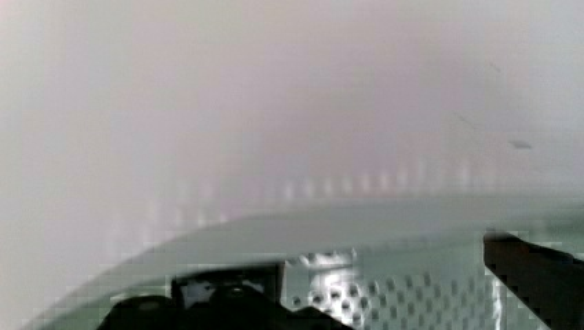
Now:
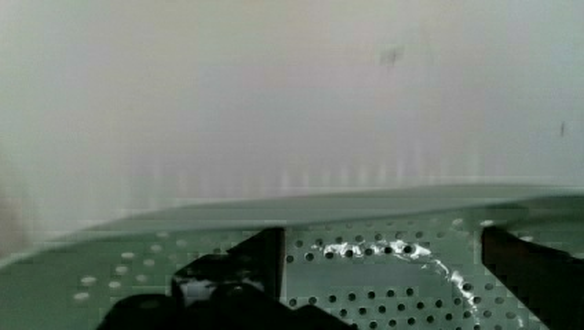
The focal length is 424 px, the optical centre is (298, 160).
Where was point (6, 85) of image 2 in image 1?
out of view
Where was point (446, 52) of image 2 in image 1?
out of view
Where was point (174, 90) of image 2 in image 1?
out of view
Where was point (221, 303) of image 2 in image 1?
on the gripper
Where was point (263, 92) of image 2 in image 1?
out of view
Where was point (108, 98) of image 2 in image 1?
out of view
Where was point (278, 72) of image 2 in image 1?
out of view
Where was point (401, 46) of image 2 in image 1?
out of view
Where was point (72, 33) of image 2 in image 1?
out of view
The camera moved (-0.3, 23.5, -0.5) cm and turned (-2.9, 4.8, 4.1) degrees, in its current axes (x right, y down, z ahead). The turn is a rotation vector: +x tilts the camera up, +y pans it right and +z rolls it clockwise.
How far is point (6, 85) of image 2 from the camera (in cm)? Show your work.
Match in image 1: out of view, so can't triangulate
Estimated depth ≈ 19.3 cm
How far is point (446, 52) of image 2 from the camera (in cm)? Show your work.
Match in image 1: out of view, so can't triangulate
Estimated depth ≈ 18.2 cm
